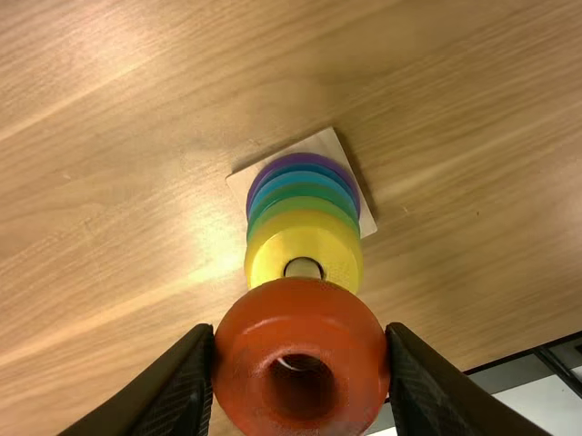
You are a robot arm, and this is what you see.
| Euclidean the surface at [328, 310]–the surface at [494, 238] | 25.6 cm |
| depth at the surface at [121, 192] | 27.6 cm |
| the surface at [353, 283]-to-surface at [406, 94] depth gap | 10.2 cm |
